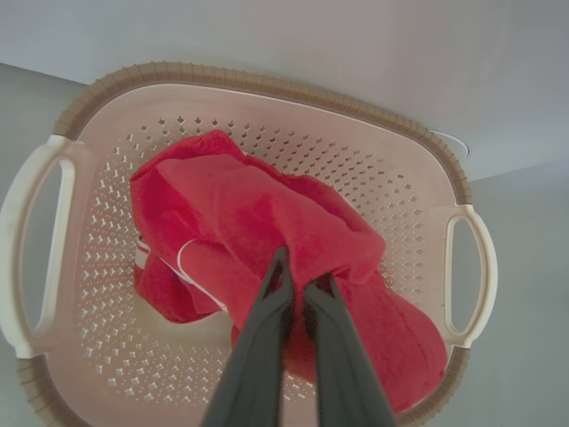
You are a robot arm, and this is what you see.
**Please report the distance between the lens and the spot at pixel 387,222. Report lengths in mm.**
It's roughly 288 millimeters from the lens.

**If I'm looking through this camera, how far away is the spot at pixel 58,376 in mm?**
Somewhere near 152 millimeters.

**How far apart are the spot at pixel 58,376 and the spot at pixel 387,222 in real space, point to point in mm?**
Somewhere around 277 millimeters.

